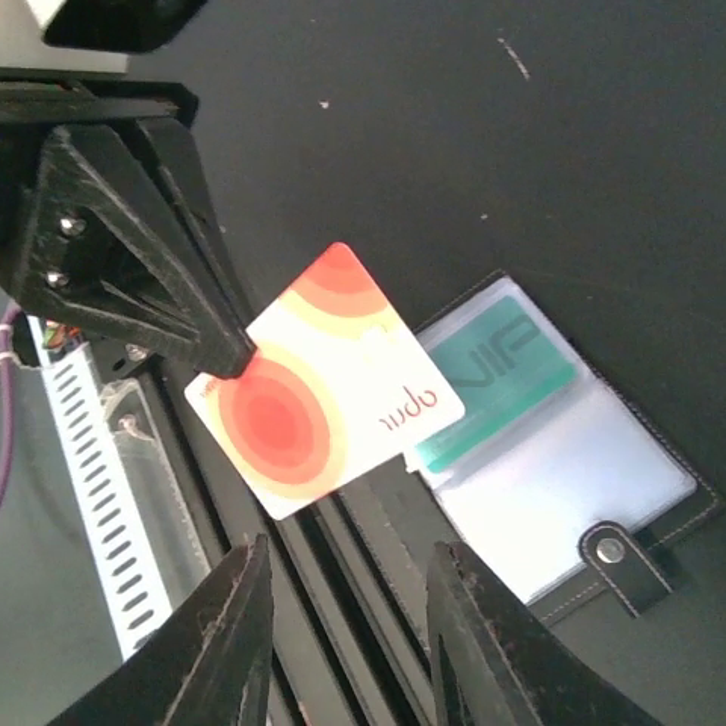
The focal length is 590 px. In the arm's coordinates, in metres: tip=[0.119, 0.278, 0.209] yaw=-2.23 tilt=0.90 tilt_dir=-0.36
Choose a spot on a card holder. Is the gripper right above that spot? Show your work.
Card holder: pixel (552, 460)
Spot straight below the gripper: (502, 594)
Error right in the picture ≈ 0.030 m
Error up in the picture ≈ 0.056 m
Picture right, in the arm's axes = (cos(yaw), sin(yaw)) = (cos(-2.23), sin(-2.23)) = (-0.612, -0.790)
Picture up, in the arm's axes = (-sin(yaw), cos(yaw)) = (0.790, -0.612)
Move = error right × picture right + error up × picture up = 0.030 × (-0.612, -0.790) + 0.056 × (0.790, -0.612) = (0.026, -0.058) m
New position = tip + move = (0.119, 0.278) + (0.026, -0.058) = (0.145, 0.220) m
Distance to move = √(0.026² + (-0.058)²) = 0.064 m
Lined up (within 0.02 m)? 0.064 ≥ 0.02, so no
